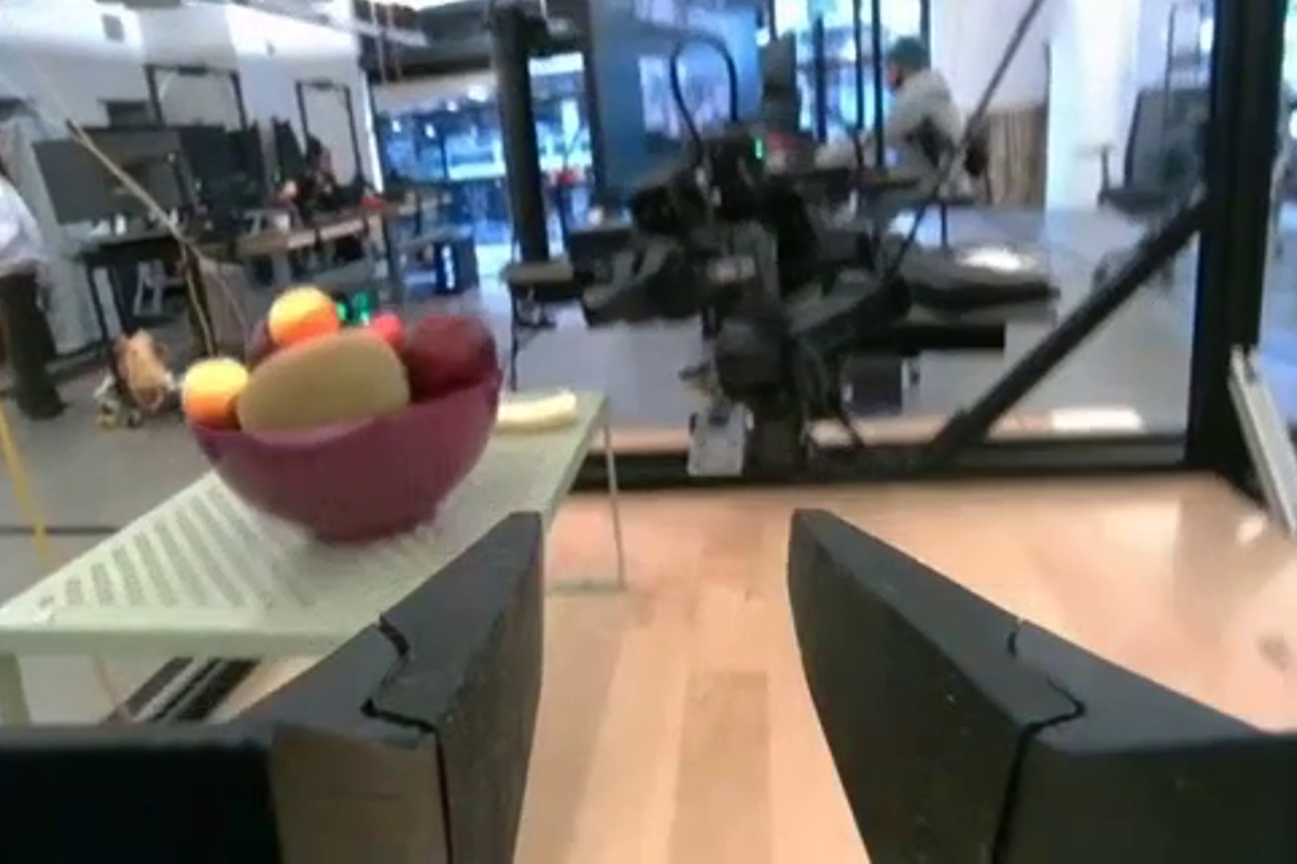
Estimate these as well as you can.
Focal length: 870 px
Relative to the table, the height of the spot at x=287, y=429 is 9 inches.
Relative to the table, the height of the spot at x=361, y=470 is 8 inches.
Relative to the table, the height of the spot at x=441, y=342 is 10 inches.
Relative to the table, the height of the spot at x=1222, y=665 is 0 inches.
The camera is 13 inches above the table.
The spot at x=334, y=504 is 8 inches above the table.
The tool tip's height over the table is 11 inches.
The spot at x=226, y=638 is 6 inches above the table.
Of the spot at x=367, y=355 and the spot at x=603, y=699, the spot at x=367, y=355 is higher.
